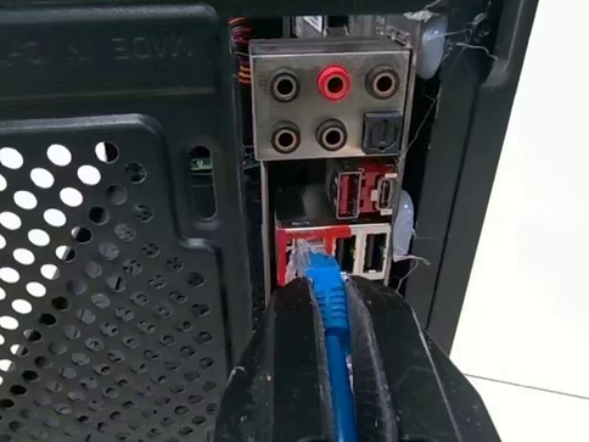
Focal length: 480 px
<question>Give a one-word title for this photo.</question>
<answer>Connection</answer>
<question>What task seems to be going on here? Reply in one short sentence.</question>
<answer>A gripper seems to be plugging in or unplugging a blue cable at the back of a computer.</answer>
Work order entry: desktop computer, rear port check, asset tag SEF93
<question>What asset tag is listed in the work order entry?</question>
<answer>SEF93</answer>
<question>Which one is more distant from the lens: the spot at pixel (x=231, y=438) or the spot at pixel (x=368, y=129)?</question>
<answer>The spot at pixel (x=368, y=129)</answer>
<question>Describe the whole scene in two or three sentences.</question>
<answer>The photo shows the back of a black computer case, with a panel of round audio jacks above several other ports. A dark gripper at the bottom holds a blue cable up against the lower ports. A panel full of round holes is on the left, and a plain white surface is on the right.</answer>
